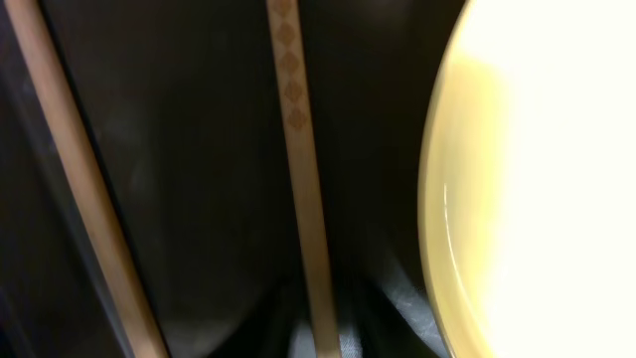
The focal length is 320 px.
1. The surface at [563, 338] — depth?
The camera is 9.4cm from the surface at [563, 338].
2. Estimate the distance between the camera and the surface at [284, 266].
Somewhere near 9.2cm.
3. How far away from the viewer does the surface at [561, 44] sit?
Close to 8.0cm.
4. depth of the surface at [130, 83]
Somewhere near 8.5cm.
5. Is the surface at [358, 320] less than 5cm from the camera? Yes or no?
No.
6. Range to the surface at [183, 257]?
Around 9.2cm.
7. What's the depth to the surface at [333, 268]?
Roughly 9.1cm.
